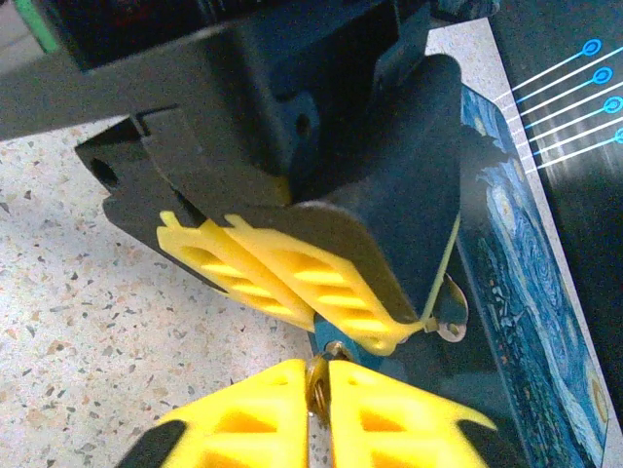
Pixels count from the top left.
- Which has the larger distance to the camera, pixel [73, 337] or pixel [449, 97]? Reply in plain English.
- Seen from the camera, of pixel [73, 337] and pixel [449, 97] the further one is pixel [73, 337].
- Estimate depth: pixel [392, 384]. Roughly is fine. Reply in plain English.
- From where the picture was taken, pixel [392, 384] is about 76 mm away.
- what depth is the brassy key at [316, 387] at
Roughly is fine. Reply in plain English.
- The distance between the lens and the brassy key at [316, 387] is 83 mm.
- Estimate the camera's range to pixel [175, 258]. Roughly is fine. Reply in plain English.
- Pixel [175, 258] sits 81 mm from the camera.
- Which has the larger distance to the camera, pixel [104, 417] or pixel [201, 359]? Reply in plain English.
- Comparing how far pixel [104, 417] and pixel [201, 359] are from the camera, the farther is pixel [201, 359].
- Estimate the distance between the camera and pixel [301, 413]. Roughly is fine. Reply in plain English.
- The camera's distance to pixel [301, 413] comes out to 65 mm.
